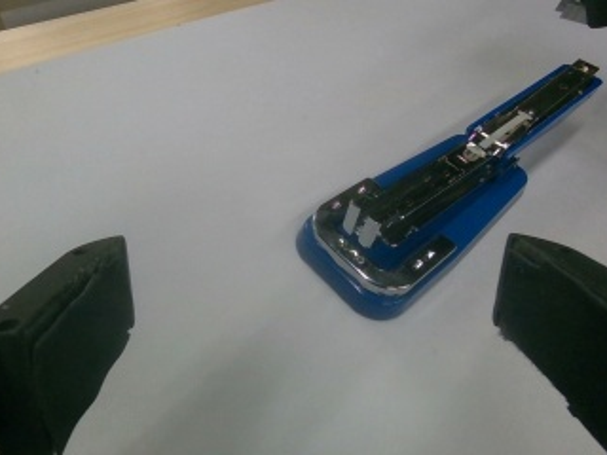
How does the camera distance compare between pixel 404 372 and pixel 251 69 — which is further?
pixel 251 69

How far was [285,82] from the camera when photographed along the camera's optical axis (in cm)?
27.5

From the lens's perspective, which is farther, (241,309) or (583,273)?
(241,309)

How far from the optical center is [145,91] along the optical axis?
0.806 ft

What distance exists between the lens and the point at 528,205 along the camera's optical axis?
0.232 metres

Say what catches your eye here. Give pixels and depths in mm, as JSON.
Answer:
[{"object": "stapler", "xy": [429, 190], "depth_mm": 186}]

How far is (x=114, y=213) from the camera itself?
18.4 cm

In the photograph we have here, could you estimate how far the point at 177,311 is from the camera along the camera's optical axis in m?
0.158

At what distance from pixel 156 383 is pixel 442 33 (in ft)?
1.171

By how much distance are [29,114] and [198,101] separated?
9.5cm

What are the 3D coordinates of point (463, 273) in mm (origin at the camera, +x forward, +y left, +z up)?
(194, -73, -21)

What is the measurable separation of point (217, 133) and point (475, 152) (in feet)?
0.443

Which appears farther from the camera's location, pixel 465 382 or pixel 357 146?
pixel 357 146

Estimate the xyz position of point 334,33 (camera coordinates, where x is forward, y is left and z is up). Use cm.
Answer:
(33.4, -2.5, 15.7)

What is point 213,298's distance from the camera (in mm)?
165

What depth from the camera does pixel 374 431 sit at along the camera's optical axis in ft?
0.468

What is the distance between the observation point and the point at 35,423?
5.9cm

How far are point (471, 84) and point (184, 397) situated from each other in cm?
28.7
